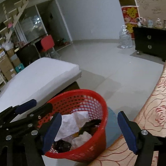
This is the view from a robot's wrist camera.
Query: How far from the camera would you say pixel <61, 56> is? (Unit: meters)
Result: roughly 2.497 m
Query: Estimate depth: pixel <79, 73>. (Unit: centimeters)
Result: roughly 56.9 cm
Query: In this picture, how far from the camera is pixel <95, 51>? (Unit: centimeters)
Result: roughly 194.0 cm
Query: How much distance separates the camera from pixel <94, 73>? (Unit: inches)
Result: roughly 49.7 in
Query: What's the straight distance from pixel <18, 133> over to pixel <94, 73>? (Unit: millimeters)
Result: roughly 1206 mm
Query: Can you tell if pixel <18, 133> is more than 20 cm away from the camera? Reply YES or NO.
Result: NO
